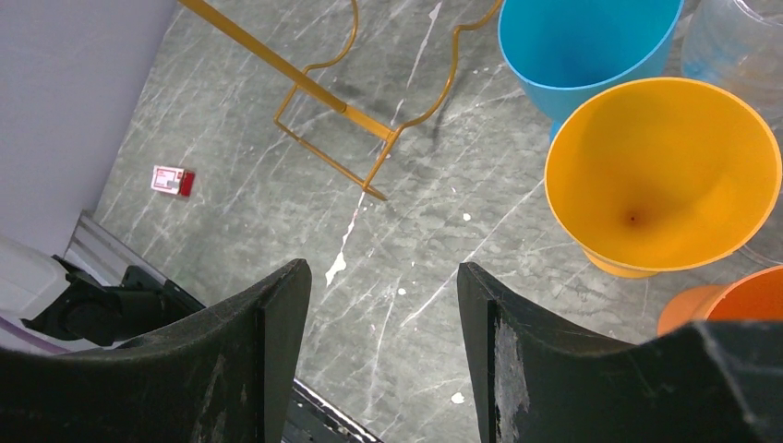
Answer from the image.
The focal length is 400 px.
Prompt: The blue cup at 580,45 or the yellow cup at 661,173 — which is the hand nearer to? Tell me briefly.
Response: Should be the yellow cup.

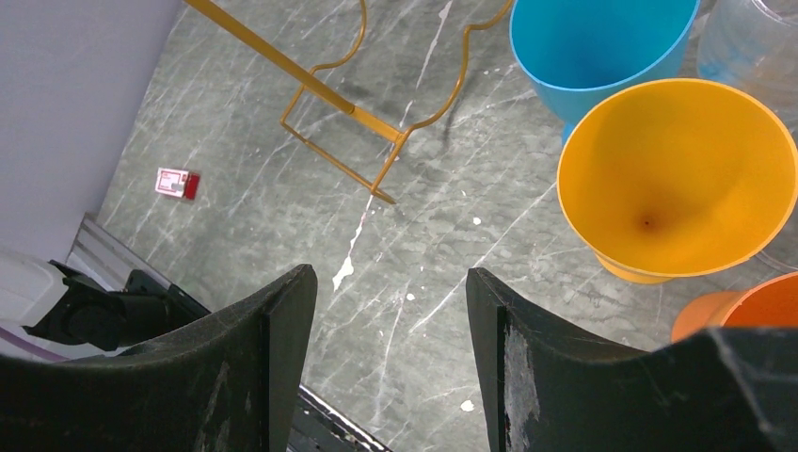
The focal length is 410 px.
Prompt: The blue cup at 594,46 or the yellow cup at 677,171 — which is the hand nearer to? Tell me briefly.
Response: Should be the yellow cup.

